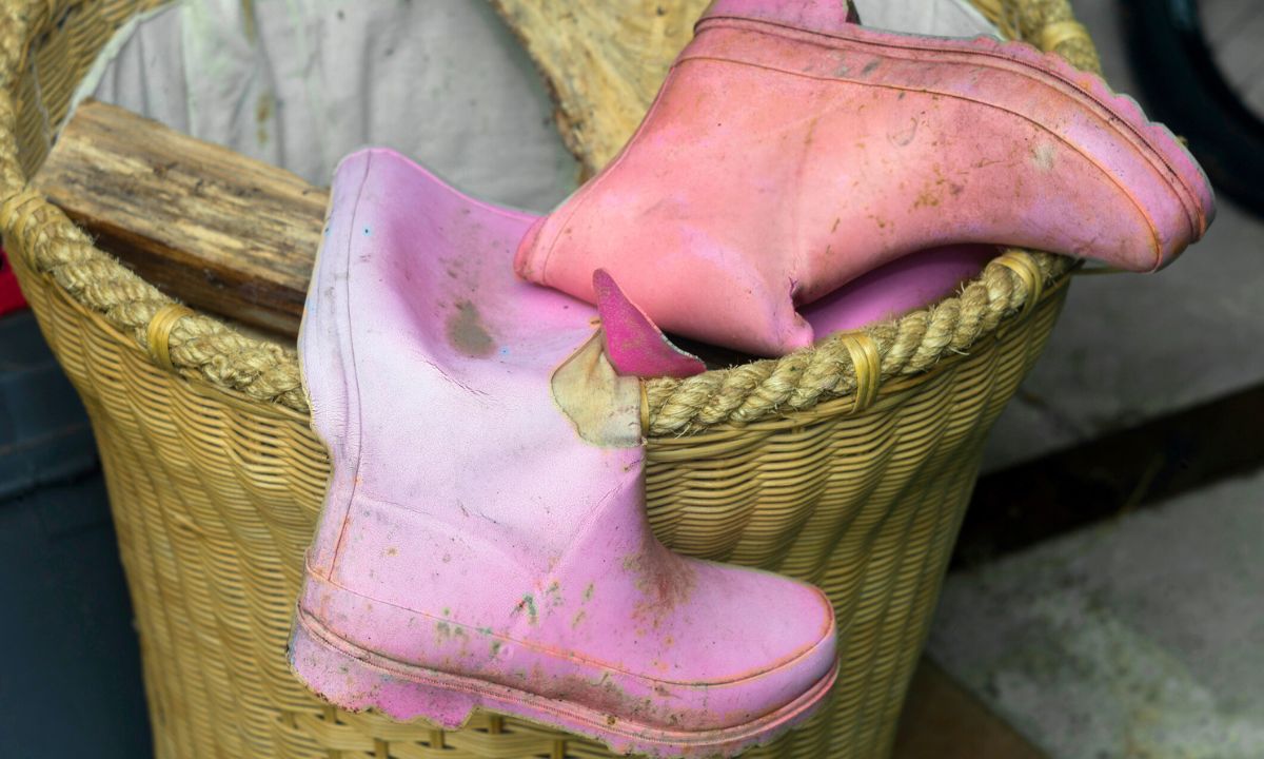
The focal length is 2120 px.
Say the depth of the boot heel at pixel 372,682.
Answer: The depth is 0.715 m.
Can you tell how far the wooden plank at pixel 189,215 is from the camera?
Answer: About 0.879 m.
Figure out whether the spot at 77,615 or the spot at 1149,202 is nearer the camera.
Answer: Going with the spot at 1149,202.
